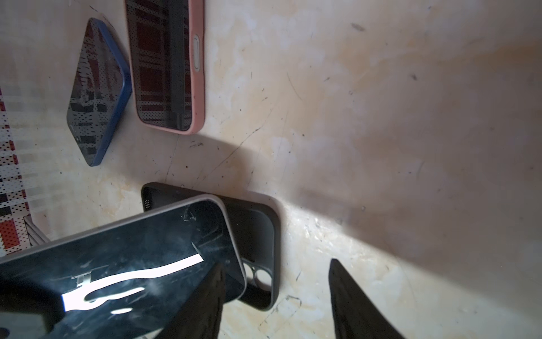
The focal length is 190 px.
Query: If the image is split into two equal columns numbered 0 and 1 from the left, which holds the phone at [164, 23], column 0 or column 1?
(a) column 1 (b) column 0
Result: b
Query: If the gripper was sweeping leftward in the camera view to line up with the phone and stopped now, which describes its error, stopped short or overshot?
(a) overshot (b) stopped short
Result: b
